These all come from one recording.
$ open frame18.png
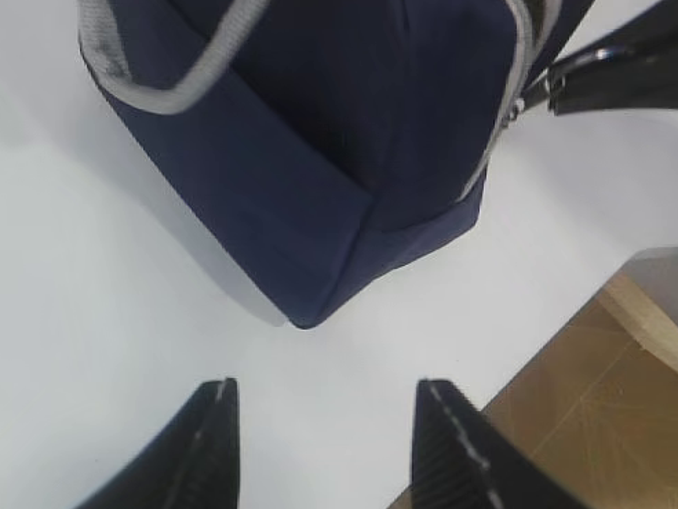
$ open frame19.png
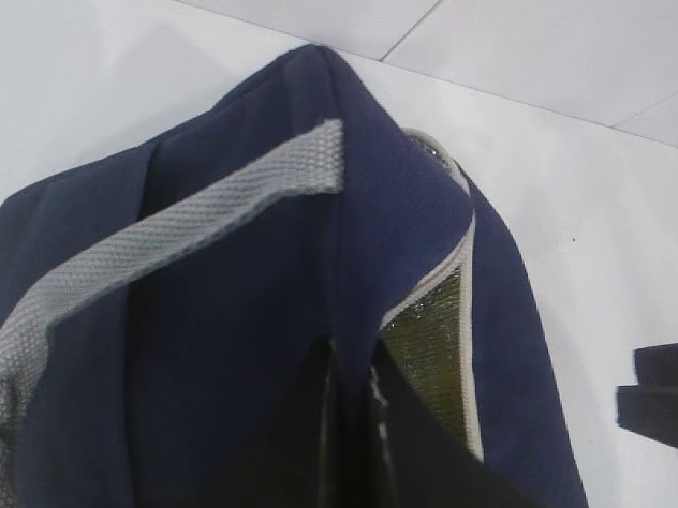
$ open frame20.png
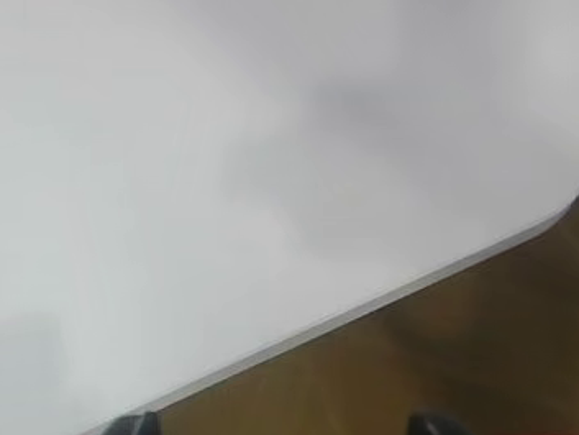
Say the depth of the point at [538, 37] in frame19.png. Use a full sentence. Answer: The scene depth at the point at [538, 37] in frame19.png is 20.4 inches.
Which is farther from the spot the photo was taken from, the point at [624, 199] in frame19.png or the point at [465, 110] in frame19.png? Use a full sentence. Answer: Checking the point at [624, 199] in frame19.png against the point at [465, 110] in frame19.png, the farther from the camera turns out to be the point at [624, 199] in frame19.png.
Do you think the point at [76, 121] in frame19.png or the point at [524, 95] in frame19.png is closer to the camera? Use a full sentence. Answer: In the comparison between the point at [76, 121] in frame19.png and the point at [524, 95] in frame19.png, the closer to the camera is the point at [76, 121] in frame19.png.
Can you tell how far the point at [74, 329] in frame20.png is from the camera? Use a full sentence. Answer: The camera's distance to the point at [74, 329] in frame20.png comes out to 12.0 inches.
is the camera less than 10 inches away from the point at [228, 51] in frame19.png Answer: no
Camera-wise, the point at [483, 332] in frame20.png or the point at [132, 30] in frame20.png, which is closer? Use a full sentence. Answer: In the comparison between the point at [483, 332] in frame20.png and the point at [132, 30] in frame20.png, the closer to the camera is the point at [132, 30] in frame20.png.
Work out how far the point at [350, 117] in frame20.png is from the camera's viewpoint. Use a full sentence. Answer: The camera is separated from the point at [350, 117] in frame20.png by 13.5 inches.
